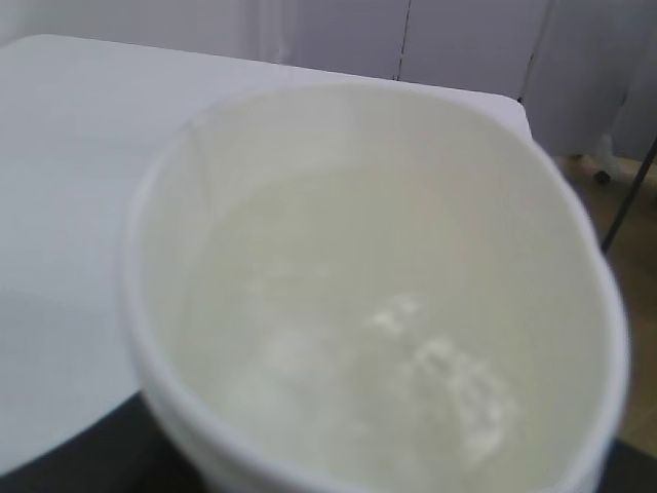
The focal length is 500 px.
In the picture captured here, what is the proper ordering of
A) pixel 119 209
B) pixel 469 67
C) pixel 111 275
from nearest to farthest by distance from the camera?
1. pixel 111 275
2. pixel 119 209
3. pixel 469 67

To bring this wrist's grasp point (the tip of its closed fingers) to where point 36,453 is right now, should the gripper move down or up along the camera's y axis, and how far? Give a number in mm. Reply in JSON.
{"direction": "down", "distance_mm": 61}

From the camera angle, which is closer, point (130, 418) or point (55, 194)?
point (130, 418)

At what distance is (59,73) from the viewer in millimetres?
529

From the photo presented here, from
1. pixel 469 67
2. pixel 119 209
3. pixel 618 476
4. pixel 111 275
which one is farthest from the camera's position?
pixel 469 67

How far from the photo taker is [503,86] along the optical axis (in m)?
1.676

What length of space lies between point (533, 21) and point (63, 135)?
1505 millimetres

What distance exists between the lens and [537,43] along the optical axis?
5.253ft

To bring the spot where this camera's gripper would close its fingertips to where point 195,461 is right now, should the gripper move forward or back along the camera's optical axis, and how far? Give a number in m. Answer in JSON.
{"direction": "back", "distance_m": 0.038}

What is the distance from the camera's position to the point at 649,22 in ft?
5.224

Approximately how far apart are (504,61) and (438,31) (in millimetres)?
241

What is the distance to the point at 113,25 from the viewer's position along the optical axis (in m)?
0.750

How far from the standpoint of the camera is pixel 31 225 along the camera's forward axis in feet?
1.080

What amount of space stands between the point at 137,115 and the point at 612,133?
185.3 centimetres

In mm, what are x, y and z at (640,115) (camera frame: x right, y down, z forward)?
(1108, -406, 1814)

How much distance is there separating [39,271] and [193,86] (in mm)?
286

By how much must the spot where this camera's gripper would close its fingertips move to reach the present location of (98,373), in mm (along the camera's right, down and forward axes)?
(-113, 37, 124)

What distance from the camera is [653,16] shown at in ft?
5.189

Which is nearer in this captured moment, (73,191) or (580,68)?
(73,191)

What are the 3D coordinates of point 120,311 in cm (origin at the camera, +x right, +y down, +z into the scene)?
(-11.3, 4.4, 27.5)

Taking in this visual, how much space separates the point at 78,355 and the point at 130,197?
5.44 inches

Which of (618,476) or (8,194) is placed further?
(8,194)

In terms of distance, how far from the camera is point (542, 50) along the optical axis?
1.624 meters

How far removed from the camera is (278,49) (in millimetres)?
1421

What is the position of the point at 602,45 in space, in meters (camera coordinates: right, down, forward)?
(0.874, -0.588, 1.629)

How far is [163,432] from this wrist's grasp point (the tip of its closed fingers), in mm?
53

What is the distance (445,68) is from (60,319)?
1.563 metres
